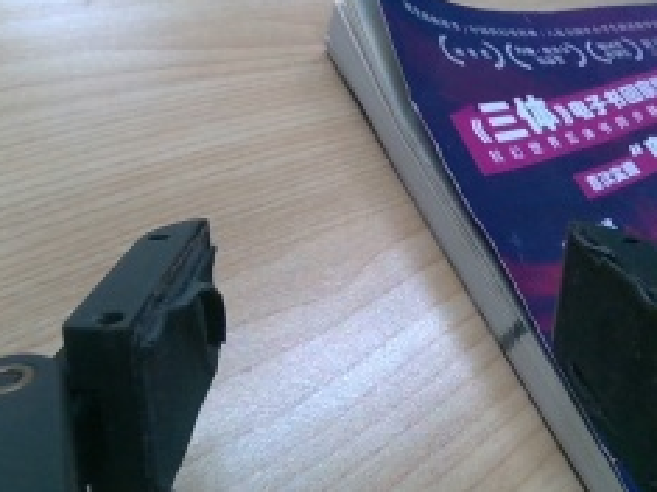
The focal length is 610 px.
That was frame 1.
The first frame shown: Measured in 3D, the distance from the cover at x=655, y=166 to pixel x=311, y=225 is 13 centimeters.
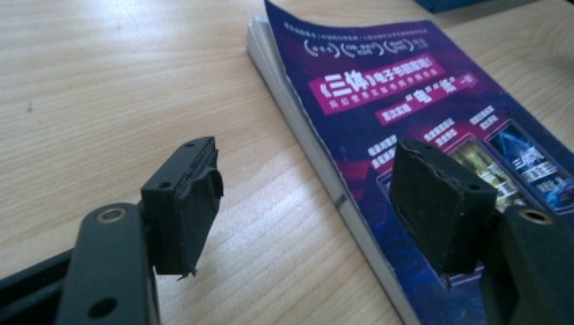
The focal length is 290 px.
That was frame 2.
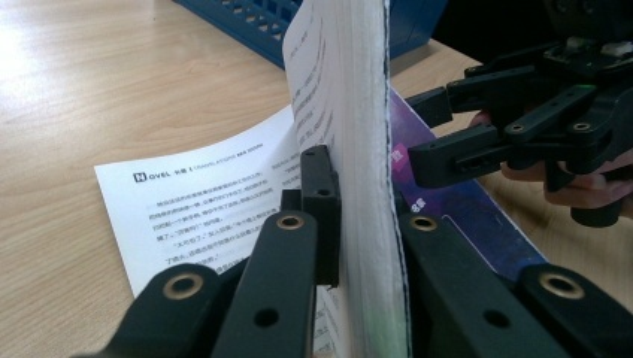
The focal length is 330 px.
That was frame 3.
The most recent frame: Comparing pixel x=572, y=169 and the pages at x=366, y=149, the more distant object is pixel x=572, y=169.
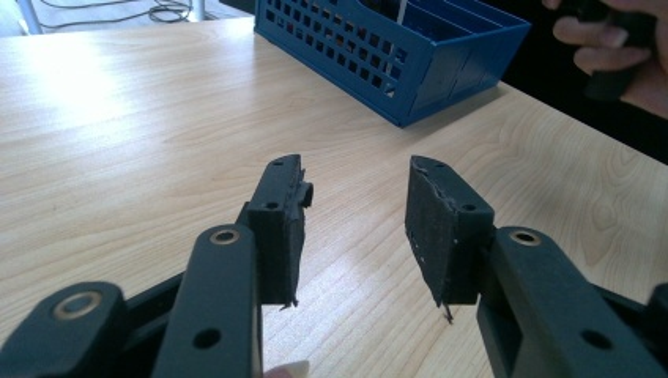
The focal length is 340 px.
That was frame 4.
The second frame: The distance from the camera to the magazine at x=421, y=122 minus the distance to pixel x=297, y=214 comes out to 4 centimeters.
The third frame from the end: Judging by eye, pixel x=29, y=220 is 12 centimeters from the camera.
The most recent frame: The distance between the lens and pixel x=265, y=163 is 27 centimeters.
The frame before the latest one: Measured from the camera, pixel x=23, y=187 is 17 centimeters away.
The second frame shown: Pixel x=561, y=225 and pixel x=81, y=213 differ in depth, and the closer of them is pixel x=561, y=225.
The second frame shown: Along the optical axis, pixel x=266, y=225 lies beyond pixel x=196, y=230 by 6 centimeters.
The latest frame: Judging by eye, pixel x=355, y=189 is 27 centimeters from the camera.
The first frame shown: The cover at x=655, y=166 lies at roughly 21 centimeters from the camera.
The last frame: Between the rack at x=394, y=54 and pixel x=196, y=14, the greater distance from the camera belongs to pixel x=196, y=14.
